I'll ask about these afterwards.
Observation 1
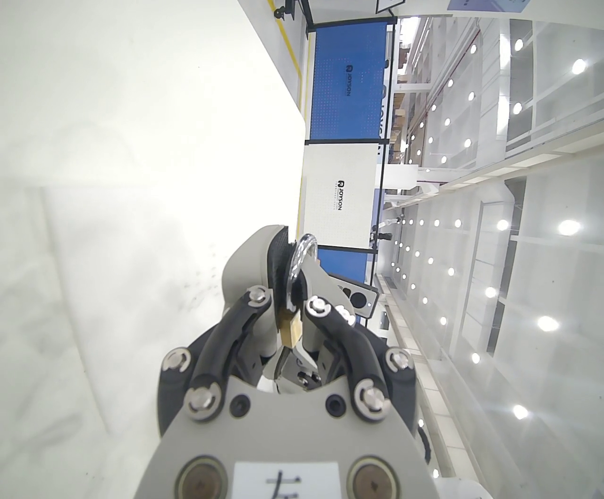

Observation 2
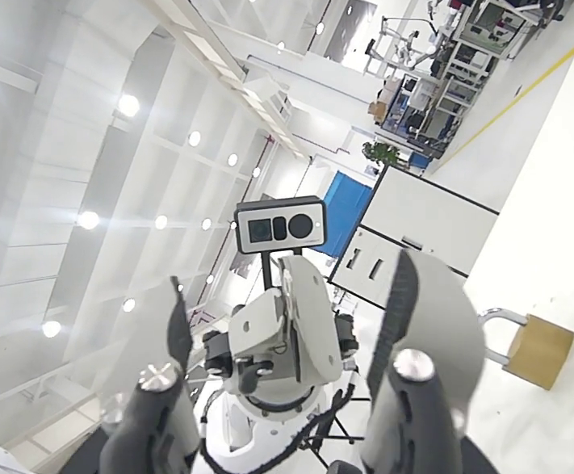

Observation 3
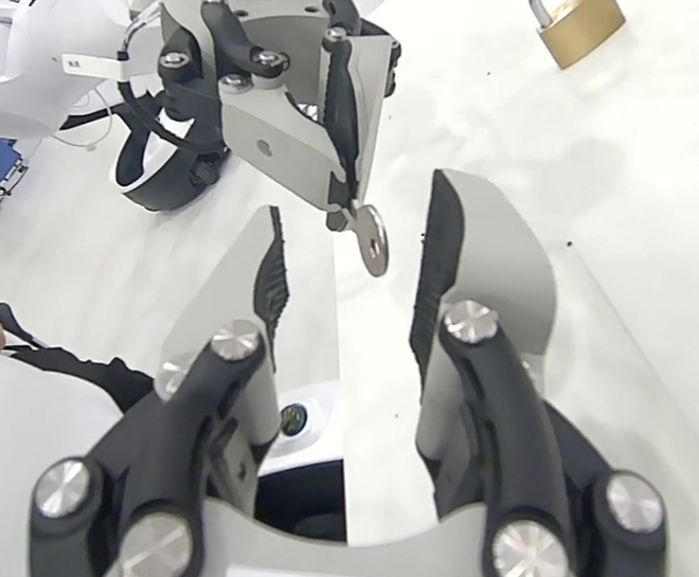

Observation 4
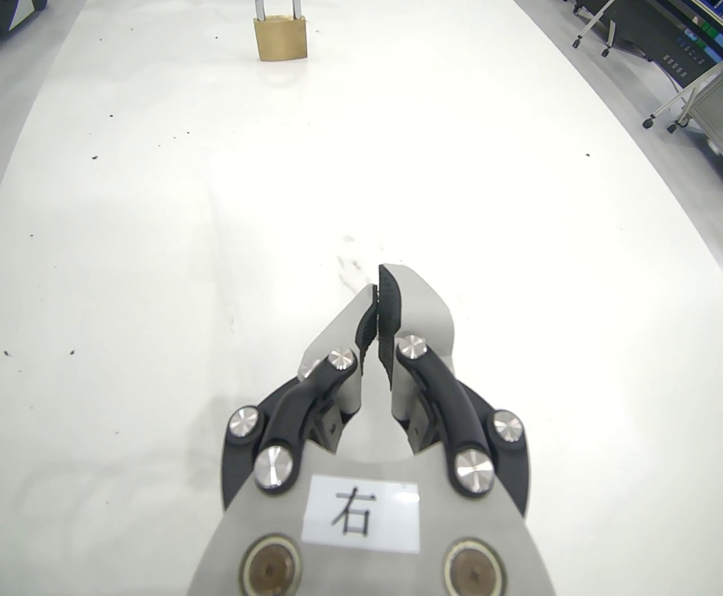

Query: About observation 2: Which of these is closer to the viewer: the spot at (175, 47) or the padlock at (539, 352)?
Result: The padlock at (539, 352).
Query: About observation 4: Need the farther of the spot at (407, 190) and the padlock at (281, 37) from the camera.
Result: The padlock at (281, 37).
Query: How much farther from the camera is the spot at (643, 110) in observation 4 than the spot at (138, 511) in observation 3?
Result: 1.81 m.
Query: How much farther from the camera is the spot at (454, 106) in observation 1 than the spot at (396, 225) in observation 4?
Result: 4.47 m.
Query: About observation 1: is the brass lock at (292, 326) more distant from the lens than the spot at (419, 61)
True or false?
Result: False.
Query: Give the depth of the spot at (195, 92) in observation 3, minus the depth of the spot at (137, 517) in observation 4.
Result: 0.05 m.
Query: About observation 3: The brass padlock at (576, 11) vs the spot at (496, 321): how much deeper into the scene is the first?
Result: About 0.17 m.
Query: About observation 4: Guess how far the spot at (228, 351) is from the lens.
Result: About 0.14 m.
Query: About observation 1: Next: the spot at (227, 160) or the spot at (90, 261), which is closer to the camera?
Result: The spot at (90, 261).
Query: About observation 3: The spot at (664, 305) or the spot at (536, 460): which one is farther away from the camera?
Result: The spot at (664, 305).
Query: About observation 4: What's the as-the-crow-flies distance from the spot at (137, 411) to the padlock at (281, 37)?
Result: About 0.29 m.
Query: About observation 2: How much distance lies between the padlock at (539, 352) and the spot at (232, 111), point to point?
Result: About 5.81 m.
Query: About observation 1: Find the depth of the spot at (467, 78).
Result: About 4.24 m.
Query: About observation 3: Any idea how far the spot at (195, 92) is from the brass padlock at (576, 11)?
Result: About 0.22 m.
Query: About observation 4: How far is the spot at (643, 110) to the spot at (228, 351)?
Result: About 3.01 m.
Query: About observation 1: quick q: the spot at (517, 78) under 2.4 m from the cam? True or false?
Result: False.
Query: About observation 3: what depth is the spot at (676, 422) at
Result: About 0.18 m.
